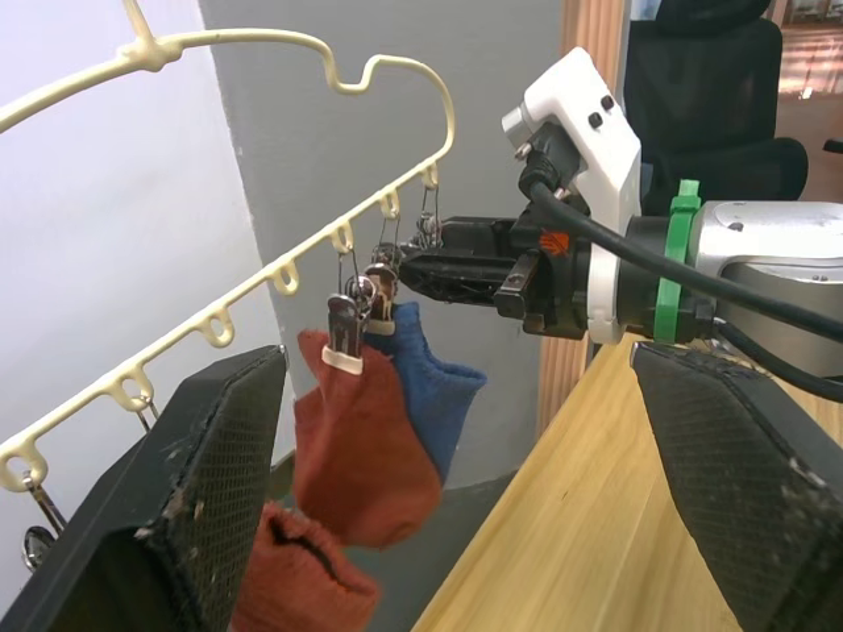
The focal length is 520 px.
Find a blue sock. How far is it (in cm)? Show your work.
Location: (440, 389)
Edge pixels: (406, 400), (467, 367)
Size in pixels = √((467 - 406)² + (400 - 367)²) = 69 px
Actual size ≈ 3.5 cm
Depth = focal length · actual size / size in pixels = 520 · 3.5 / 69 = 26.4 cm
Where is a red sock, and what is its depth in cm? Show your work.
Location: (366, 479)
Edge pixels: (296, 438), (417, 441)
Size in pixels = √((417 - 296)² + (441 - 438)²) = 121 px
Actual size ≈ 6.2 cm
Depth = focal length · actual size / size in pixels = 520 · 6.2 / 121 = 26.6 cm
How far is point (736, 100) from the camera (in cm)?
94.0
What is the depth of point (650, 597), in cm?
32.0
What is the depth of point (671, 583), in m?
0.326
